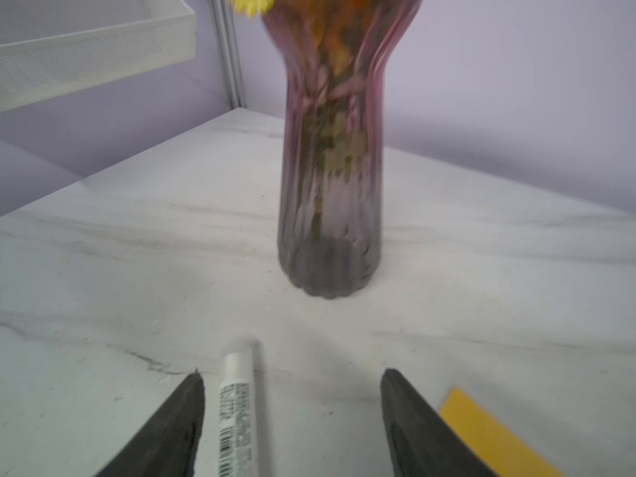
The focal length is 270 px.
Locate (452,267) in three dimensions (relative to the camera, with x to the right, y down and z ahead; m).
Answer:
(0.135, 0.027, 0.292)

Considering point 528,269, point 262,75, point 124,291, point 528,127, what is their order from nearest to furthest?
point 124,291 < point 528,269 < point 528,127 < point 262,75

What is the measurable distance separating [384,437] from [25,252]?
441 millimetres

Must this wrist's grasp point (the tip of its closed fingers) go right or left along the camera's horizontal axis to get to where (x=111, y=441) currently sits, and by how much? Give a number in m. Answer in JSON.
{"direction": "left", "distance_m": 0.136}

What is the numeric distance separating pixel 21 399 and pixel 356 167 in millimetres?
309

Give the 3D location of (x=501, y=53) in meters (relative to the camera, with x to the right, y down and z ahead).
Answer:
(0.224, -0.214, 0.353)

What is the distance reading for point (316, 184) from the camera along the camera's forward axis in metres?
0.19

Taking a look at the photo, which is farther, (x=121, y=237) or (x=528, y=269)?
(x=121, y=237)

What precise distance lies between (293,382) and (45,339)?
0.23 m

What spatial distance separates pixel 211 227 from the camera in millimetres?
333

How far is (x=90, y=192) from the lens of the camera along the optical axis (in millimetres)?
391

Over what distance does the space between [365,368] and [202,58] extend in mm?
645

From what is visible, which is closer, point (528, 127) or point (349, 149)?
point (349, 149)

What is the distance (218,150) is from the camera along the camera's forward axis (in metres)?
0.49

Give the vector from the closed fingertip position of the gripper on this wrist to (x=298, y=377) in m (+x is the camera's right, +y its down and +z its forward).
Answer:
(-0.007, 0.053, 0.116)

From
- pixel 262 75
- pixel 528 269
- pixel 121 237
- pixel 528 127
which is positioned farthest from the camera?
pixel 262 75

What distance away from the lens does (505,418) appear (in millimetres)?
200

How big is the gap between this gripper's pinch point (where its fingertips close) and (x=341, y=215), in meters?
0.13

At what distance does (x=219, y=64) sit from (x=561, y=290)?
699 millimetres

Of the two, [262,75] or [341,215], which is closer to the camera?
[341,215]

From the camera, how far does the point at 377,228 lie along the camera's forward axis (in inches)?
9.37

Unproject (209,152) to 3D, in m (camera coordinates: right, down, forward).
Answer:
(-0.207, -0.153, 0.483)

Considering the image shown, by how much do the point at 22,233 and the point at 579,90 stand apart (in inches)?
28.15

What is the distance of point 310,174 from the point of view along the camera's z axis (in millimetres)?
192

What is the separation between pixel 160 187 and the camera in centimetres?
40.1

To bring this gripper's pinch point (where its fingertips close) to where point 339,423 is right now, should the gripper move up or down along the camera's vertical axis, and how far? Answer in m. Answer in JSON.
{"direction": "down", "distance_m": 0.071}

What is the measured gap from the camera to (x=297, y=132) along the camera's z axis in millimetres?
183
